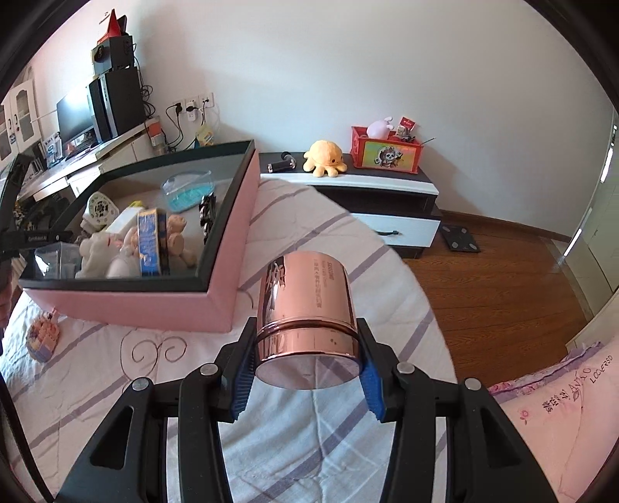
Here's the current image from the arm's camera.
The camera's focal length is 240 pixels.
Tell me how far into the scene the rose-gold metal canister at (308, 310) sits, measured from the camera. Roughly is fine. About 92 millimeters from the camera.
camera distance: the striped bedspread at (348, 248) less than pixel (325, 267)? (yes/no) no
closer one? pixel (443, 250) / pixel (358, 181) Pretty sure it's pixel (358, 181).
